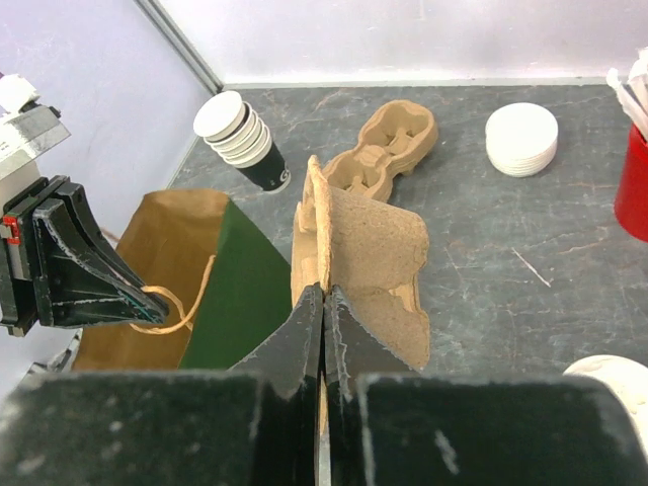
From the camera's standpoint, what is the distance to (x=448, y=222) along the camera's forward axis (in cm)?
63.1

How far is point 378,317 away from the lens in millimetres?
170

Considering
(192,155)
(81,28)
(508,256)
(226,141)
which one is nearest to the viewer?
(508,256)

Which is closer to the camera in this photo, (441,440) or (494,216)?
(441,440)

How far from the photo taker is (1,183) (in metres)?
0.27

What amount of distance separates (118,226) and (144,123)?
231 millimetres

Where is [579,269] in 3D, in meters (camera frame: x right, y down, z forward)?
(0.312, 0.033, 0.527)

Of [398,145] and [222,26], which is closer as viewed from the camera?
[398,145]

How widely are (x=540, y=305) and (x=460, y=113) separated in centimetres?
34.7

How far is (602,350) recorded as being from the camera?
477mm

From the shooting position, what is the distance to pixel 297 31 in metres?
0.83

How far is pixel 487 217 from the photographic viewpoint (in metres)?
0.61

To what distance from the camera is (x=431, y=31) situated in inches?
27.99

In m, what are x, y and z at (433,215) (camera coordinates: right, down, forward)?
(0.162, -0.041, 0.645)

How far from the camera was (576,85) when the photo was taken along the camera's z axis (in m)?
0.65

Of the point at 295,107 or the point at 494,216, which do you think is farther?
the point at 295,107

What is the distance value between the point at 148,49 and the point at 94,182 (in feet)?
1.01

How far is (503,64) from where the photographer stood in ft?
2.32

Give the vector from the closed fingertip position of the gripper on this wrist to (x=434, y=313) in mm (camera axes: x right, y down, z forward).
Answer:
(146, 76, 426)

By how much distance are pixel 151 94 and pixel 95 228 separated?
2.373 ft

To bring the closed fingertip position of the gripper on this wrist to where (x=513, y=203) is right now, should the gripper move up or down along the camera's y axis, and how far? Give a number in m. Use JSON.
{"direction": "up", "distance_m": 0.073}

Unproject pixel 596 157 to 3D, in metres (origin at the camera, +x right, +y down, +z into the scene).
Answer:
(0.370, -0.116, 0.586)

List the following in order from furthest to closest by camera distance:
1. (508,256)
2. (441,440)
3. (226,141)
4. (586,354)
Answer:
1. (226,141)
2. (508,256)
3. (586,354)
4. (441,440)

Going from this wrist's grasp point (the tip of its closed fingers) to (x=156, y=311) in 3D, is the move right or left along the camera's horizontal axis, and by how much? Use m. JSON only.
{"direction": "left", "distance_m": 0.133}

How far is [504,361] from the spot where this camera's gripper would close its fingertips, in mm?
438

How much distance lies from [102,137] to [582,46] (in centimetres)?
86.5

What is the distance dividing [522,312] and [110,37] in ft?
2.92
